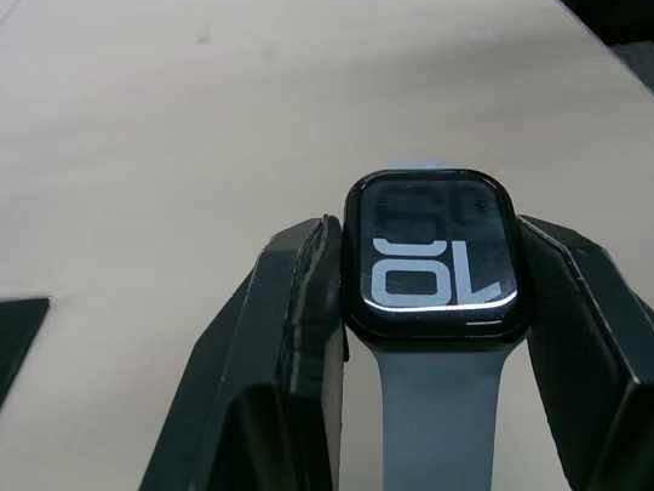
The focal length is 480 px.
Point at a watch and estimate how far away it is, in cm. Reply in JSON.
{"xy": [437, 291], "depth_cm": 8.0}
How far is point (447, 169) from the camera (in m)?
0.103
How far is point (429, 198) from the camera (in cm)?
9.6
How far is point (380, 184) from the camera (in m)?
0.098
